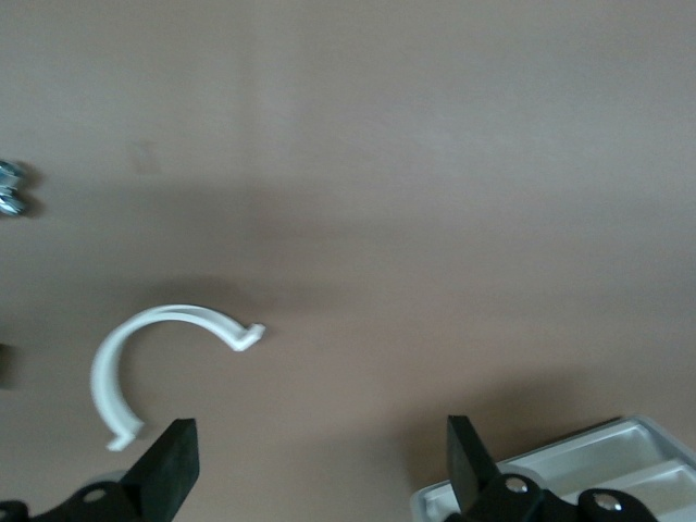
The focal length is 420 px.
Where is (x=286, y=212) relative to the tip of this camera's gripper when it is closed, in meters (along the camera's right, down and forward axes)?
(-0.052, -0.114, 0.243)

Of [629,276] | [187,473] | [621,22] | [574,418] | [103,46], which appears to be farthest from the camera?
[574,418]

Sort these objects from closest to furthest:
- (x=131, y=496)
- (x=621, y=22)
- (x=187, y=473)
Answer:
(x=131, y=496) < (x=187, y=473) < (x=621, y=22)

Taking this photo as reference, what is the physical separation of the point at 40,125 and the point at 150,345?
0.227 metres

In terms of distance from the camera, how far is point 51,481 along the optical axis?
0.462m

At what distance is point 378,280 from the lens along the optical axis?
43.0 cm

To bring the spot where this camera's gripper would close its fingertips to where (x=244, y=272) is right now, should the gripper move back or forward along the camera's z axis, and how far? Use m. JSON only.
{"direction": "forward", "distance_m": 0.255}

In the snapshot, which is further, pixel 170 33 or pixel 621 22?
pixel 621 22

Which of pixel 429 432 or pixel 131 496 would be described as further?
pixel 429 432

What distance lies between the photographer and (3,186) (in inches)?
14.72

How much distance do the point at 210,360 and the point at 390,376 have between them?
193 mm

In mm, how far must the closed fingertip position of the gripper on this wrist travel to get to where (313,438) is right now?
336

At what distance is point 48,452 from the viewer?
453mm

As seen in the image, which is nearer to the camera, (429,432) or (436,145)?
(436,145)

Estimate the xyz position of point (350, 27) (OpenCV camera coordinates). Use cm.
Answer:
(-0.1, -21.1, 37.2)

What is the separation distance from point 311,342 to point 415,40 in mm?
307

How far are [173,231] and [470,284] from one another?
0.302m

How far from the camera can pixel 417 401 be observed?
0.468 metres

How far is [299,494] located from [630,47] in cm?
57.9

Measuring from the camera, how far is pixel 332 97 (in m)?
0.385

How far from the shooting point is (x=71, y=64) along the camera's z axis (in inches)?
14.31

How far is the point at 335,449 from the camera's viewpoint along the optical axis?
0.477m

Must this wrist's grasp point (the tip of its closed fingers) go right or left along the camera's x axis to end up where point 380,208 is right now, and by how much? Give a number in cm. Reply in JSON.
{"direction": "right", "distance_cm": 3.8}

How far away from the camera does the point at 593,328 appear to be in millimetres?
460

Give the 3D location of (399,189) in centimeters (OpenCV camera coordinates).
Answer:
(4.7, -7.4, 40.9)

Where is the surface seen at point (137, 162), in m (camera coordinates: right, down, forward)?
(-0.198, -0.095, 0.387)

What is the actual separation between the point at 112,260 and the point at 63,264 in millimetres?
47
